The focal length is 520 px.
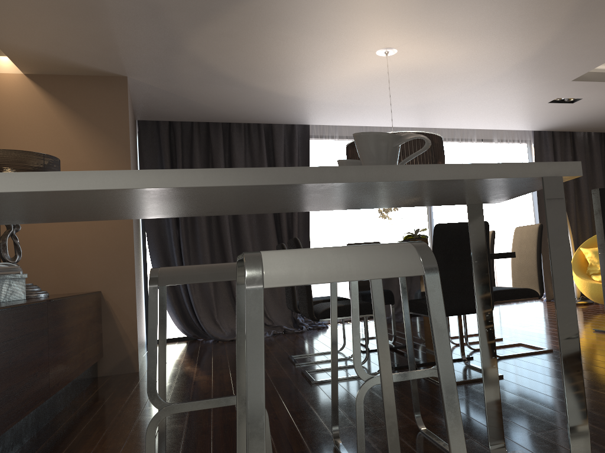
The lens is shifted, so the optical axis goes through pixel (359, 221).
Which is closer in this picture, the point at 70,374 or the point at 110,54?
the point at 70,374

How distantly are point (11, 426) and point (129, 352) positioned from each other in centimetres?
201

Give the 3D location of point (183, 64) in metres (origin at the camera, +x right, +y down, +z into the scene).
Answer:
(-1.46, -1.30, 4.30)

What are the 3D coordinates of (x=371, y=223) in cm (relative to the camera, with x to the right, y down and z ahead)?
(16, 3, 708)

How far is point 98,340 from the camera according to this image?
409 centimetres

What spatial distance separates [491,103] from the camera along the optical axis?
19.9ft

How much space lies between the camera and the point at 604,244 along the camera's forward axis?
15.1 ft

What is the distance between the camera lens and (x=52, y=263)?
4172mm

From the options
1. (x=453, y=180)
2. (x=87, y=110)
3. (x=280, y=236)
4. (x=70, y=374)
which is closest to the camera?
(x=453, y=180)

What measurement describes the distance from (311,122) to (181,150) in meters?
1.55

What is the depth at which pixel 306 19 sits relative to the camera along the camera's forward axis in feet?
12.0

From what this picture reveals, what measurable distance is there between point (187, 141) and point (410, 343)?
4681mm

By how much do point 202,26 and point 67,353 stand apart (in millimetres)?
2345

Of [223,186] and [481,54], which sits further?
[481,54]

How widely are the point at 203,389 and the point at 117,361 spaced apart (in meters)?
1.21

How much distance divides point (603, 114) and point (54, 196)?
715cm

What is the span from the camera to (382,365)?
49.6 inches

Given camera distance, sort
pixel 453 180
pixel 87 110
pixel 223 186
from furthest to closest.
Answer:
pixel 87 110 > pixel 453 180 > pixel 223 186

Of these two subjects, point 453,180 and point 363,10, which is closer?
point 453,180

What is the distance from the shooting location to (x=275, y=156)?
6.46 metres

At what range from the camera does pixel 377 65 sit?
15.2 feet

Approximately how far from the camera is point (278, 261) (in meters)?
0.89

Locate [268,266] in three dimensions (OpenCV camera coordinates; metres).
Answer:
(-0.15, 0.08, 0.88)
